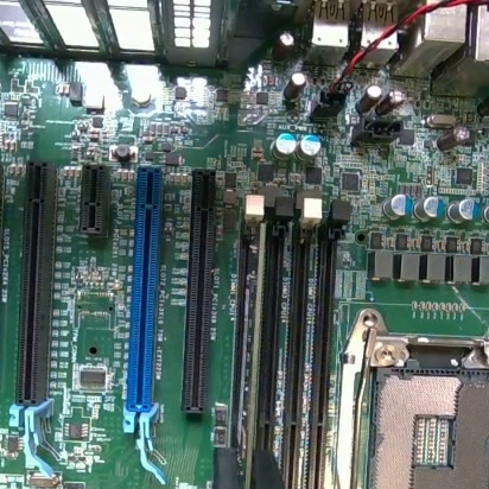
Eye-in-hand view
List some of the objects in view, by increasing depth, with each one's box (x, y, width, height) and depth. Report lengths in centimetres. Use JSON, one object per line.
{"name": "cylindrical capacitor", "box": [282, 72, 25, 29], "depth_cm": 17.1}
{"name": "cylindrical capacitor", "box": [355, 84, 27, 30], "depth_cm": 17.2}
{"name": "black expansion slot", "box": [80, 165, 30, 71], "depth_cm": 17.2}
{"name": "black expansion slot", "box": [17, 163, 39, 242], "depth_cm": 17.2}
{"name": "black expansion slot", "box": [182, 170, 34, 245], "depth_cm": 17.4}
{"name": "cylindrical capacitor", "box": [436, 126, 35, 26], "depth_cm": 17.4}
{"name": "cylindrical capacitor", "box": [382, 193, 30, 28], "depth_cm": 17.7}
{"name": "cylindrical capacitor", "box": [413, 196, 30, 26], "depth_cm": 17.7}
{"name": "cylindrical capacitor", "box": [446, 198, 32, 26], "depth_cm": 17.8}

